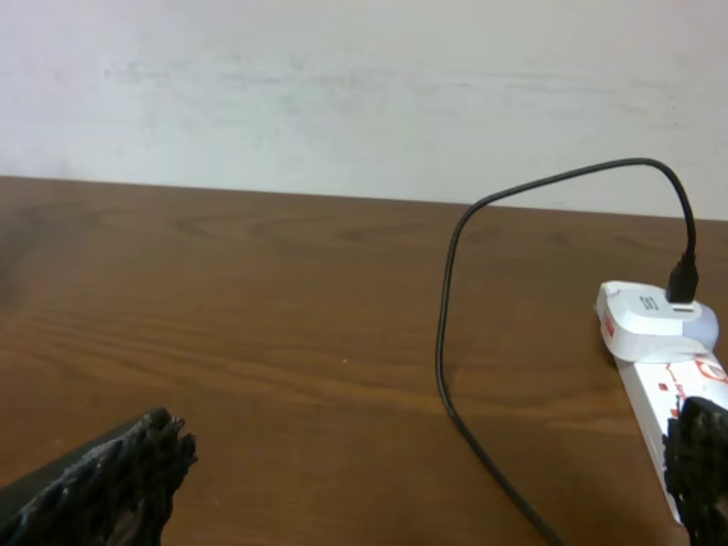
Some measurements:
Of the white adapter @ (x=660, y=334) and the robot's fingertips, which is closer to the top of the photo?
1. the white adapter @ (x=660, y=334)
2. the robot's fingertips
1
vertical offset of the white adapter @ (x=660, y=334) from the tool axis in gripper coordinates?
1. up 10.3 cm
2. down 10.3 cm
2
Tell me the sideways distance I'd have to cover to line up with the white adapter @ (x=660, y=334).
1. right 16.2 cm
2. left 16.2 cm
1
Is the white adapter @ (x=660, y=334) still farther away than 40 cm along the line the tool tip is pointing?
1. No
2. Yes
1
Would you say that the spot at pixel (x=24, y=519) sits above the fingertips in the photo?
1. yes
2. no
2
